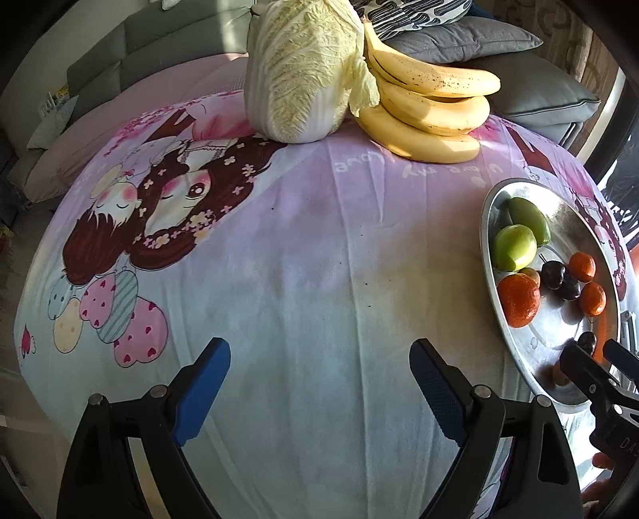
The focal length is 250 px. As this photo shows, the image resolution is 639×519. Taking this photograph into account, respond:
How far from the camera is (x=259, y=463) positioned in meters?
0.121

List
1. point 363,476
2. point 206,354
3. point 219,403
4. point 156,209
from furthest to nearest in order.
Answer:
point 156,209 → point 219,403 → point 363,476 → point 206,354

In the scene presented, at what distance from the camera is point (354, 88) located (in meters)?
0.161

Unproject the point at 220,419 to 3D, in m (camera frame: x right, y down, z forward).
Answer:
(-0.066, 0.097, 0.134)

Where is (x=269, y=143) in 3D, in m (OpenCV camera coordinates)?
(-0.057, -0.151, 0.249)

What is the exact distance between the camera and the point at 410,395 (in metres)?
0.136

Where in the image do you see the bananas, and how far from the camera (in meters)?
[429, 108], 0.185 meters

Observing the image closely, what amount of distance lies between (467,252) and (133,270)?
0.304 metres

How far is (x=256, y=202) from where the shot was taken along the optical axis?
21.0cm

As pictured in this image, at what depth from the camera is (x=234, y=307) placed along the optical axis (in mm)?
169

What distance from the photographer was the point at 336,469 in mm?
118

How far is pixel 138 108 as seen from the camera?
432 millimetres

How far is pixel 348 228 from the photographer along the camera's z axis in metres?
0.193

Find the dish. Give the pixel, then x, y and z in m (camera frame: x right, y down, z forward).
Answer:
(489,224), at (0.141, -0.042, 0.163)

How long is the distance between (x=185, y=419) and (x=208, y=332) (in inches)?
4.17

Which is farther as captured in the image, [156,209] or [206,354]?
[156,209]

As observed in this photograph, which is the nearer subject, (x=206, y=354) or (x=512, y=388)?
(x=206, y=354)

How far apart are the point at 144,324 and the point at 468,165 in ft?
1.212

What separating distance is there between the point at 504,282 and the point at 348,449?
159mm
